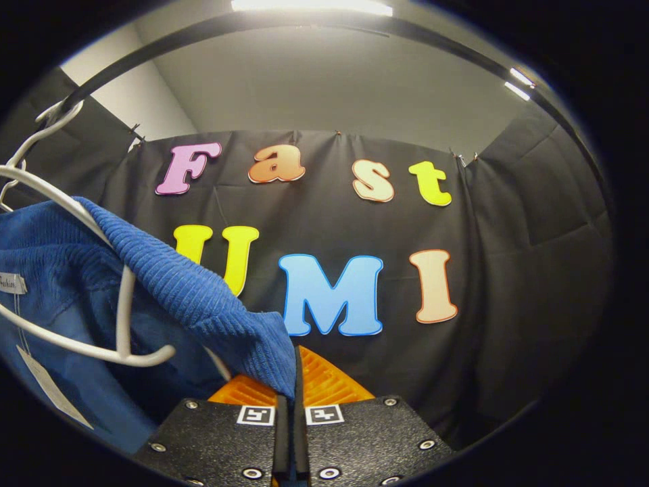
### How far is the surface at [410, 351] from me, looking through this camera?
It's about 61.7 cm away.

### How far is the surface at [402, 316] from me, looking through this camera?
It's about 66.1 cm away.

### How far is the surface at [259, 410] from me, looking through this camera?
It's about 5.9 cm away.

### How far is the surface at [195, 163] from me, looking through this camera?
It's about 77.0 cm away.

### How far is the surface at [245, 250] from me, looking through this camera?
It's about 65.9 cm away.

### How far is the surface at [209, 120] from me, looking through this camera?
It's about 188.3 cm away.

